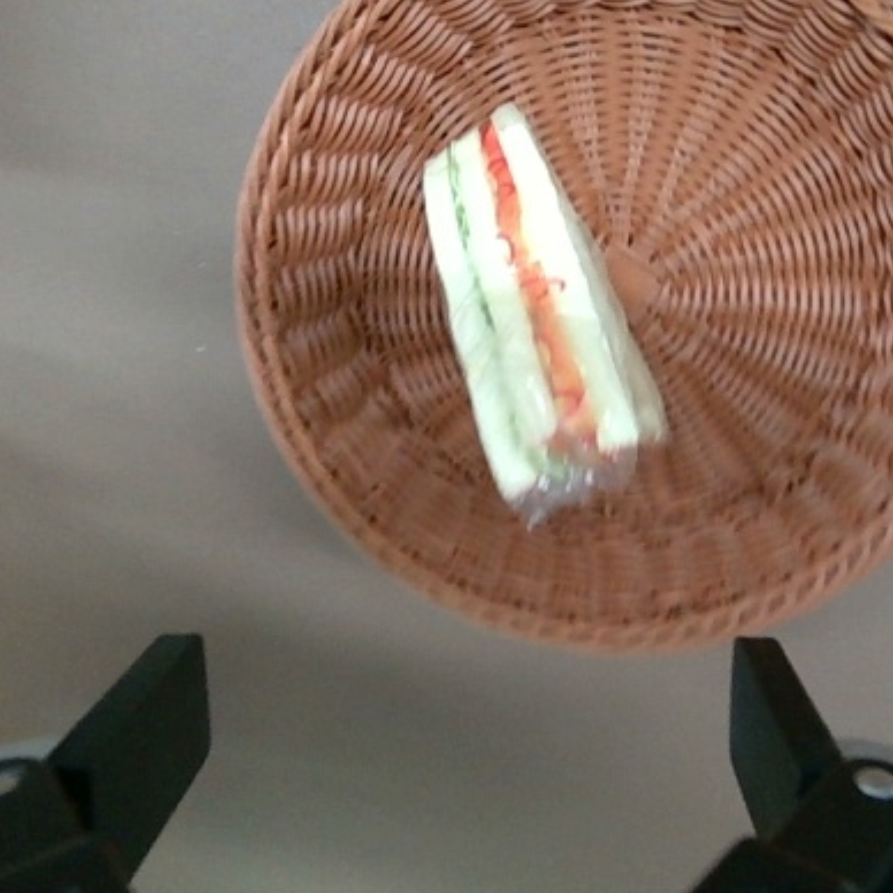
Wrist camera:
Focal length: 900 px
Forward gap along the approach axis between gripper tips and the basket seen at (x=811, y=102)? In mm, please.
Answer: About 212 millimetres along the axis.
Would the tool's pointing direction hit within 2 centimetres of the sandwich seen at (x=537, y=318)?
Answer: No
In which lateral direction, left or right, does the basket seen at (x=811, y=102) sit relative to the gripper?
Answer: Right, no doubt.
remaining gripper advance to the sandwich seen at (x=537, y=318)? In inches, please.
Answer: Looks like 5.3 inches.
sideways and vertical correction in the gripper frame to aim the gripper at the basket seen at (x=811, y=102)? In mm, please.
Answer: You'd move 120 millimetres to the right and 123 millimetres up.
